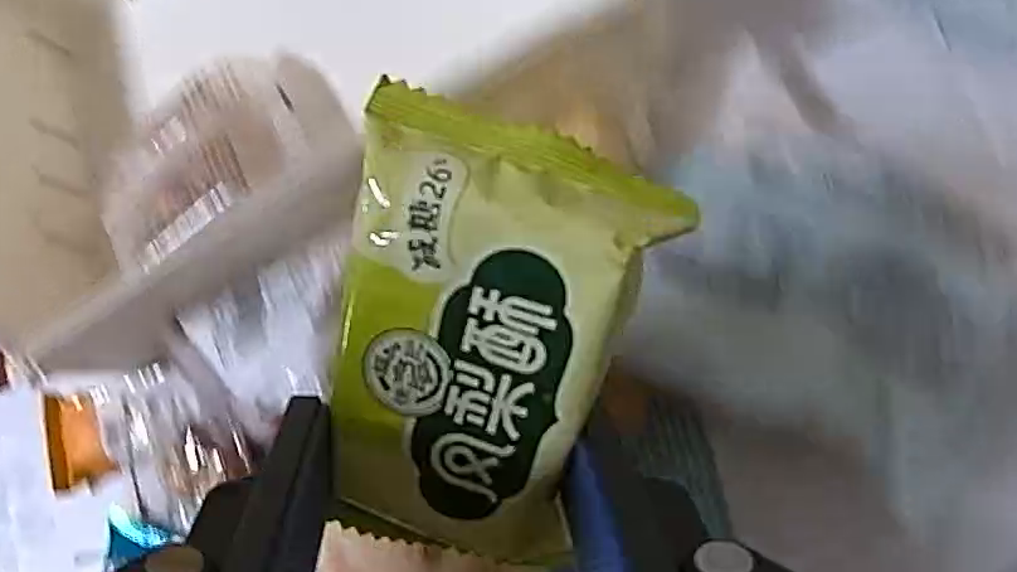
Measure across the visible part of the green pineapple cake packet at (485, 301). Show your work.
Actual span ≈ 6.6 cm
Edges: (410, 535), (542, 130)
Span in the image = √((542 − 410)² + (535 − 130)²) = 426 px
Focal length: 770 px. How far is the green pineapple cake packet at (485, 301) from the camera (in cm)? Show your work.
Depth = focal length × actual span / span in the image = 770 × 6.6 / 426 = 11.9 cm
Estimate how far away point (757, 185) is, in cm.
24.3
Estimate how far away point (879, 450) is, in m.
0.24
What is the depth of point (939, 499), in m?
0.23
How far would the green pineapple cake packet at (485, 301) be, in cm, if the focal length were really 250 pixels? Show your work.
Depth = focal length × actual span / span in the image = 250 × 6.6 / 426 = 3.9 cm
